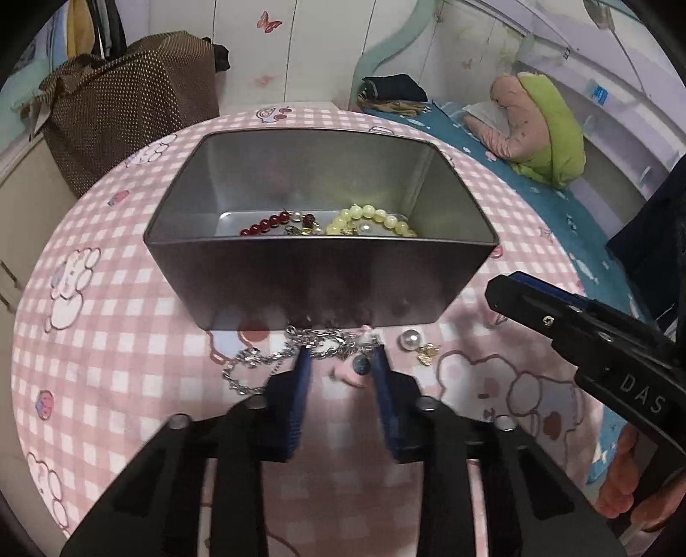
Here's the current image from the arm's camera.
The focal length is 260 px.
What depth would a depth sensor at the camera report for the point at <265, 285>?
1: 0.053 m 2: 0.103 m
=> 2
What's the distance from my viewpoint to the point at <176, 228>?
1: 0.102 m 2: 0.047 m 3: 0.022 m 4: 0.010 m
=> 1
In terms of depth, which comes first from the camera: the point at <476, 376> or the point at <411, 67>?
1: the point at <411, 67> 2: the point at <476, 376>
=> 2
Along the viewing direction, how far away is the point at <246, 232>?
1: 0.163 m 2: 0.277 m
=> 1
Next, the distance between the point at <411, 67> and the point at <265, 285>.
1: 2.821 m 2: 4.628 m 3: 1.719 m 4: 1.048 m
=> 3
